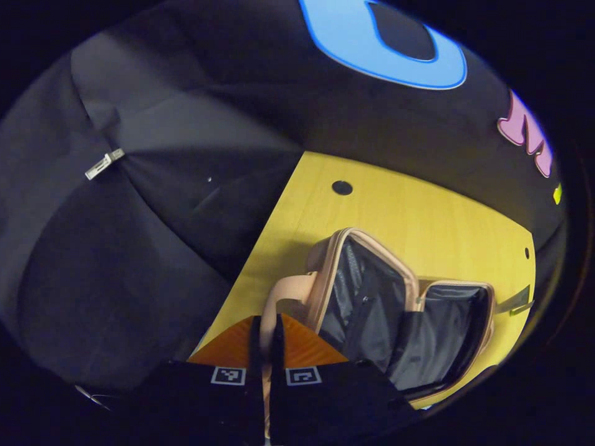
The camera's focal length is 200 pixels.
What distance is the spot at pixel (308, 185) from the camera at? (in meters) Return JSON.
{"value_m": 0.480}

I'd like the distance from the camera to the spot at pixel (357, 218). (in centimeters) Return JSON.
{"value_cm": 41.9}

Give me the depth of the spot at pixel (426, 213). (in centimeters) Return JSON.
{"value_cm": 41.9}

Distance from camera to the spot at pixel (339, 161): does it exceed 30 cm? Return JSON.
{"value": true}

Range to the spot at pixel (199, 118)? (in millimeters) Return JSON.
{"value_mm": 387}

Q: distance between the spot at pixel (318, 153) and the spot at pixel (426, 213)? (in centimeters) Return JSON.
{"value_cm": 35.7}

